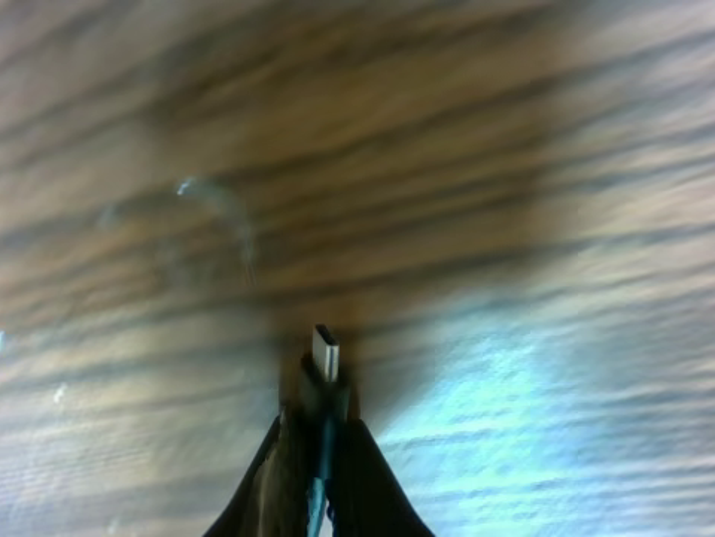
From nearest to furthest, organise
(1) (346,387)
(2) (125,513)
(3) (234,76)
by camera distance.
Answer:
(3) (234,76), (1) (346,387), (2) (125,513)

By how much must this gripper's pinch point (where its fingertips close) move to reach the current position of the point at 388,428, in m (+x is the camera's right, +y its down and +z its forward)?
(0.011, -0.002, 0.004)

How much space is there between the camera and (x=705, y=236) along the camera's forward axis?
0.079 metres

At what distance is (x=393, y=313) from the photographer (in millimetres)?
87

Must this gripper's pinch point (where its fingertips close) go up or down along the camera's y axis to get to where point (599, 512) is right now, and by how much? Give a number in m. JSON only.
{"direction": "down", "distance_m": 0.018}

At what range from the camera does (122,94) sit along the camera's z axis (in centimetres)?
7.4

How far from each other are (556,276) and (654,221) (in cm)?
1.7

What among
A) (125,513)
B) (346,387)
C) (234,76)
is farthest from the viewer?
(125,513)

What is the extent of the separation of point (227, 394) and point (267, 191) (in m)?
0.044

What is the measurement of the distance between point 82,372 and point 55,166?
0.142 ft

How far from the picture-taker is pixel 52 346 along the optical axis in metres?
0.095

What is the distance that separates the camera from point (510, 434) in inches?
3.84

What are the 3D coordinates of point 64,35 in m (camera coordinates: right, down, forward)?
(-0.044, -0.035, 0.070)

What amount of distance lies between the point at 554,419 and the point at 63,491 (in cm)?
11.3

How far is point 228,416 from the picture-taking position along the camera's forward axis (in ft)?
0.328

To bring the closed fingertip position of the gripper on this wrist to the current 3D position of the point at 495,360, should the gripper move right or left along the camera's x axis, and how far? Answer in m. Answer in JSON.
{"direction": "right", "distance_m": 0.030}

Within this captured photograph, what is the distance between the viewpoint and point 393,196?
0.257ft

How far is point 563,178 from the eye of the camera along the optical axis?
76mm

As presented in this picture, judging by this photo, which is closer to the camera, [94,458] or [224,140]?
[224,140]

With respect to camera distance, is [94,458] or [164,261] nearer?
[164,261]

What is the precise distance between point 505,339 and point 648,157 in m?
0.037

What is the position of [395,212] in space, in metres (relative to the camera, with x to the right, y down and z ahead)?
(0.006, -0.009, 0.079)

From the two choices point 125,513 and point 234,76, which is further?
point 125,513

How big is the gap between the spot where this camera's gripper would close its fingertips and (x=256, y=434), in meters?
0.018

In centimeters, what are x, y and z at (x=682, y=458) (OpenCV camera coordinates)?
(6.4, 3.8, 9.8)

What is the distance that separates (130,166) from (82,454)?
7.1cm

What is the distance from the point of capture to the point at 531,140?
7.4 cm
